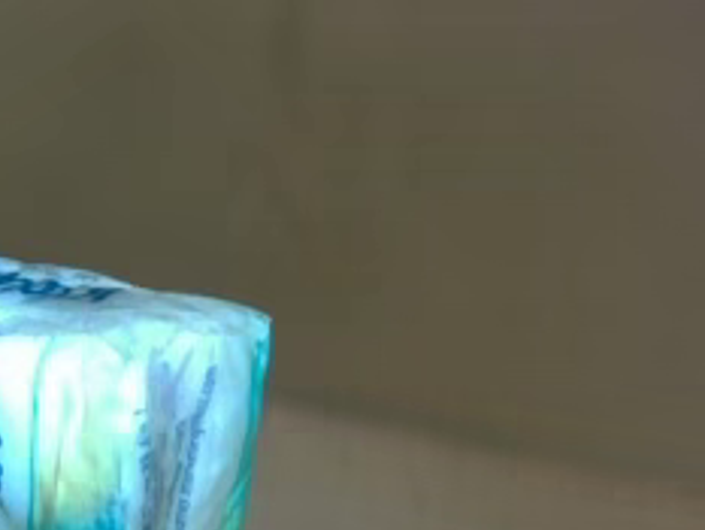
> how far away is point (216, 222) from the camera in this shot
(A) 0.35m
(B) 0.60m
A
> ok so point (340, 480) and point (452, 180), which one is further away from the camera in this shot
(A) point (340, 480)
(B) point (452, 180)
A
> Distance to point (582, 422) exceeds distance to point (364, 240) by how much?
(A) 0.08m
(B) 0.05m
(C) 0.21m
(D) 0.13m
A
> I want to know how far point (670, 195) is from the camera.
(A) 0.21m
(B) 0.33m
B
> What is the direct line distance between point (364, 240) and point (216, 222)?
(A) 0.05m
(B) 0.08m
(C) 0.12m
A
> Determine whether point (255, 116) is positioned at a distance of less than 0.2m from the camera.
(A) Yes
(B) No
B
